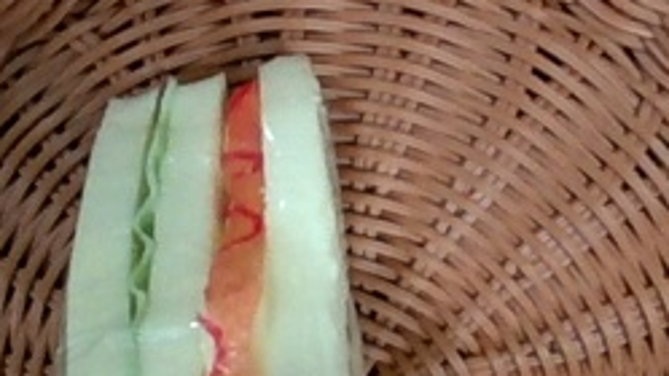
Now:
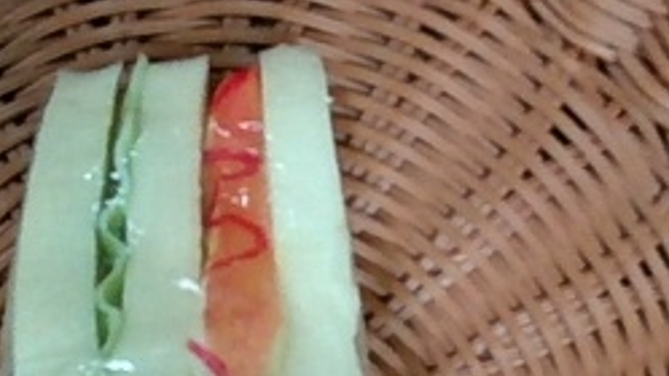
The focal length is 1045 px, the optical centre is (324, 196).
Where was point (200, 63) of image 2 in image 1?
[217, 80]
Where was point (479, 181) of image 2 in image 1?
[479, 128]
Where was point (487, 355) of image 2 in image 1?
[519, 274]
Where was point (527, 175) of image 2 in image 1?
[520, 114]
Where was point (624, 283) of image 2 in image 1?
[624, 188]
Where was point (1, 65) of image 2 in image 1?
[62, 120]
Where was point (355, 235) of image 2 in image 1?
[386, 197]
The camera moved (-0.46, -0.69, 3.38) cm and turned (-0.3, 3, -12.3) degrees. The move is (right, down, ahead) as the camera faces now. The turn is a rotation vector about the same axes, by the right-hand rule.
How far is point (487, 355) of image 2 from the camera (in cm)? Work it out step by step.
Same point in image 1: (519, 274)
Lens distortion: small
Corrected for the turn = (519, 274) rotated by (0.3, -3, 12.3) degrees = (443, 302)
Parallax in y = 302 - 355 = -53 px
Pixels from centre = 302 - 196 = 106 px
Depth = (focal length · move down - pixels from centre · move ahead) / parallax = (1045 · (-0.69) - 106 · 3.38) / (-53) = (-721.05 - 358.28) / (-53) = -1079.33 / (-53) = 20.4 cm
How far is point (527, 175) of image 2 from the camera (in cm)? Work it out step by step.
Same point in image 1: (520, 114)
Lens distortion: small
Corrected for the turn = (520, 114) rotated by (0.3, -3, 12.3) degrees = (478, 147)
Parallax in x = 478 - 527 = -49 px
Pixels from centre = 478 - 324 = 154 px
Depth = (focal length · move right - pixels from centre · move ahead) / parallax = (1045 · (-0.46) - 154 · 3.38) / (-49) = (-480.7 - 520.52) / (-49) = -1001.22 / (-49) = 20.4 cm
